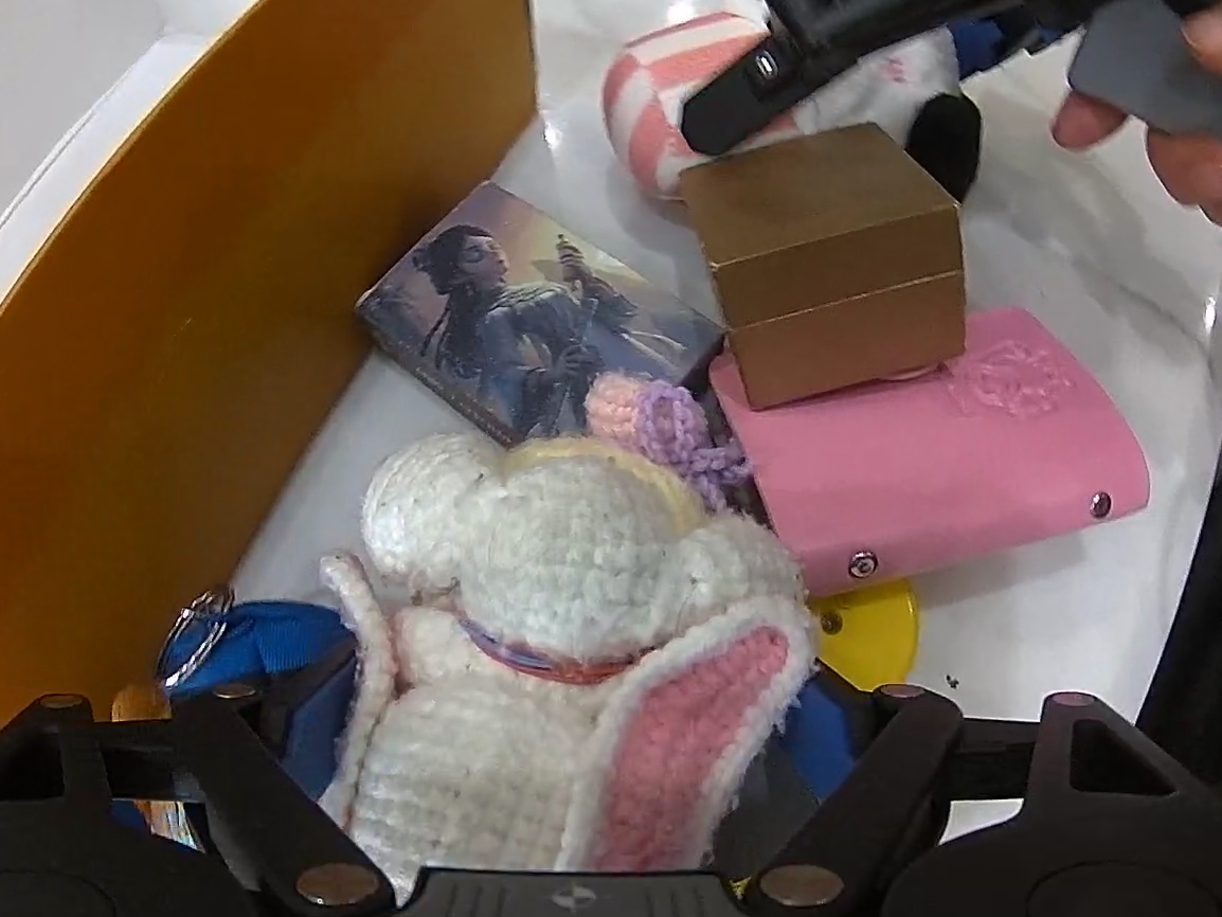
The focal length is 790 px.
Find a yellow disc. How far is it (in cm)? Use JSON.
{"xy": [870, 630], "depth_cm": 16.8}
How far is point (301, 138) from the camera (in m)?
0.156
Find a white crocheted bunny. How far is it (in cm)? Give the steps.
Location: (594, 659)
Edge pixels: (361, 663), (811, 663)
Apparent size = 811 - 361 = 450 px
Real size ≈ 7.2 cm
Distance = focal length · real size / apparent size = 790 · 7.2 / 450 = 12.6 cm
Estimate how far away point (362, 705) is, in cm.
11.9
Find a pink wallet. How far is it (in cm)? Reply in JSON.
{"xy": [1005, 444], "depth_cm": 16.1}
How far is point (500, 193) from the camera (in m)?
0.216
